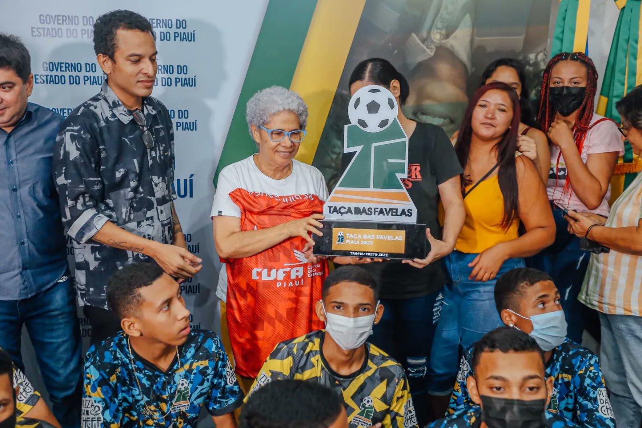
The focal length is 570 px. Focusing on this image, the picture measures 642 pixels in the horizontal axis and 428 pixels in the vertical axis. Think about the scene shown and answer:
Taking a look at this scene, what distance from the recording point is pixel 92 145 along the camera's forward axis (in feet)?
8.18

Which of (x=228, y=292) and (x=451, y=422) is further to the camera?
(x=228, y=292)

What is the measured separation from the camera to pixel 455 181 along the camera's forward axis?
109 inches

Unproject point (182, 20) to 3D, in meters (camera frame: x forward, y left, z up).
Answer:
(3.35, 0.82, 1.14)

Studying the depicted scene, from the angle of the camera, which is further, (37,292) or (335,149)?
(335,149)

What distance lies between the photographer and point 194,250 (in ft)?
11.6

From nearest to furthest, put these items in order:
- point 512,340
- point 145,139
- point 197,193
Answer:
1. point 512,340
2. point 145,139
3. point 197,193

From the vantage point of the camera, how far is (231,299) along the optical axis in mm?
2727

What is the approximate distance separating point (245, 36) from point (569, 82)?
6.22ft

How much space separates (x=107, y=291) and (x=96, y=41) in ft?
3.71

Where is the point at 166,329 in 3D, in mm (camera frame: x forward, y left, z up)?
(2227, 606, -454)

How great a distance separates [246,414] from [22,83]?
1.97 meters

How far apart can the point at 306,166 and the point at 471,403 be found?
1344 mm

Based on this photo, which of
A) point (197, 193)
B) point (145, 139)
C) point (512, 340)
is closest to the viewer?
point (512, 340)

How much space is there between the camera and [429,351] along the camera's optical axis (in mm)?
2979

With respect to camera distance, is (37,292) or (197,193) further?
(197,193)

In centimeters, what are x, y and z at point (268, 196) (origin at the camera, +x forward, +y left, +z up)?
(268, 25, 8)

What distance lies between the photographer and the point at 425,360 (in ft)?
9.63

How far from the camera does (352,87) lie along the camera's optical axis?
9.85ft

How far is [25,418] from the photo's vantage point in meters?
2.02

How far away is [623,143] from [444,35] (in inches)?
49.0

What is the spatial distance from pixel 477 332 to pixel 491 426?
2.98 ft

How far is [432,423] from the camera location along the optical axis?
2088 mm
